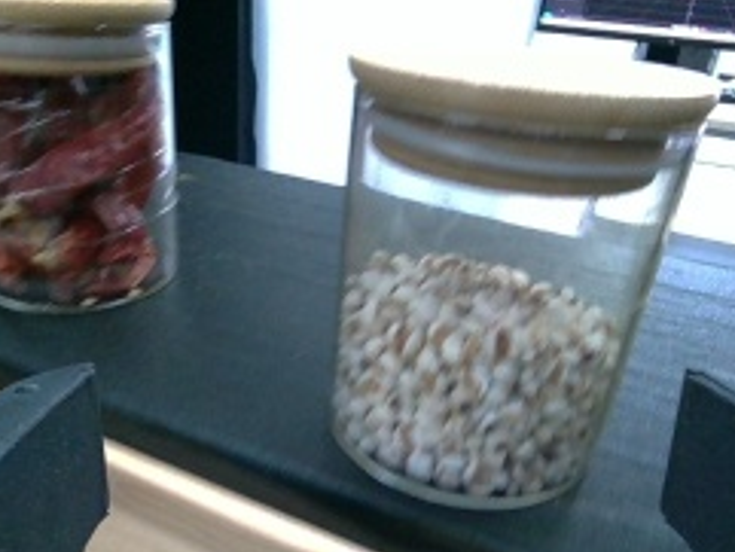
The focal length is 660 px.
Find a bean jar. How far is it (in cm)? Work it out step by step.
Location: (504, 300)
Edge pixels: (343, 270), (650, 287)
Size in pixels = √((650 - 343)² + (287 - 270)²) = 307 px
Actual size ≈ 6.0 cm
Distance from the camera = focal length × actual size / size in pixels = 660 × 6.0 / 307 = 12.9 cm
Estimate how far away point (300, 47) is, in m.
1.703
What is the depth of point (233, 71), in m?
1.532
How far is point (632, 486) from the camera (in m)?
0.144
